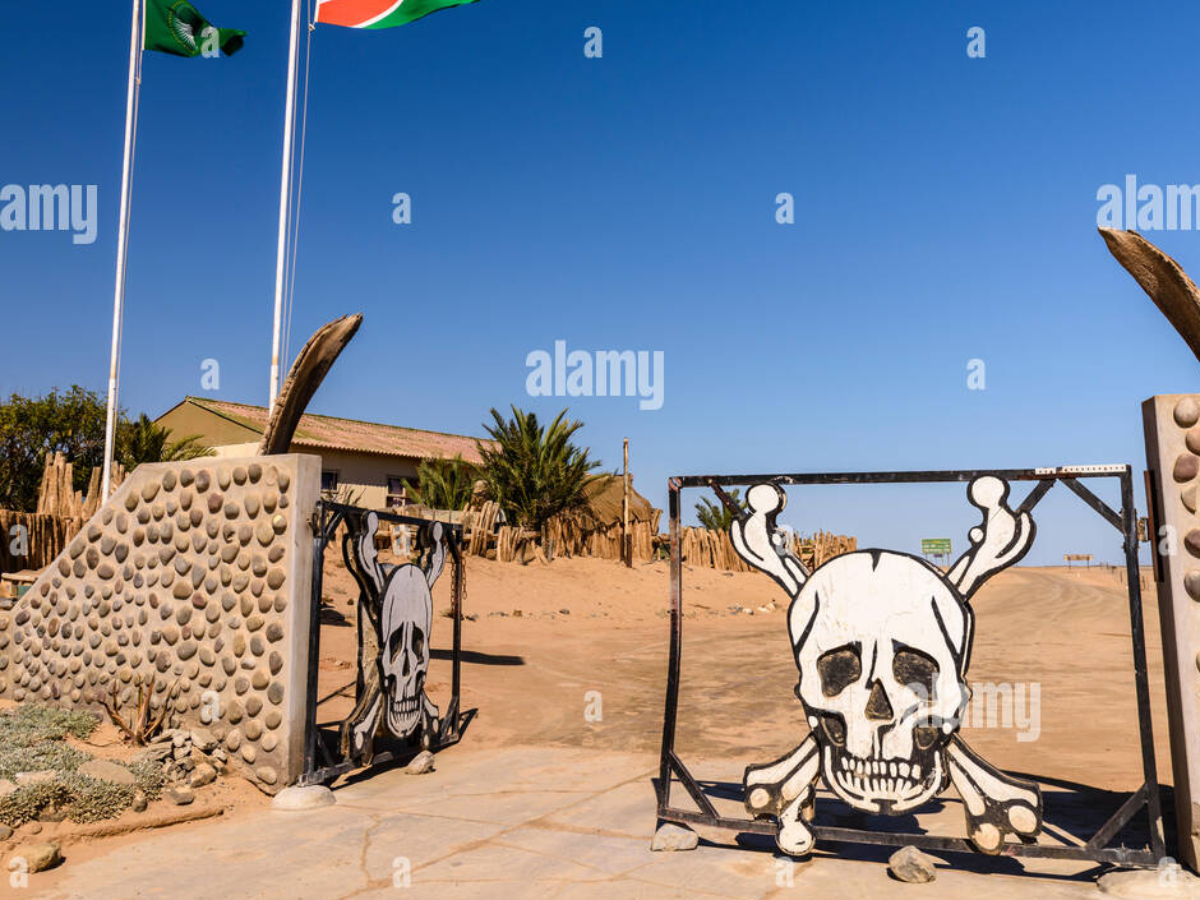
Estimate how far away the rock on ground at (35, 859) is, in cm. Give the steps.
Opposite edges: (7, 864), (63, 857)
Real size ~ 30.9 cm
Size in the image = sqrt((63 - 7)**2 + (864 - 857)**2) = 56 px
Focal length ~ 960 px
Depth = focal length * real size / size in the image = 960 * 30.9 / 56 = 529.7 cm
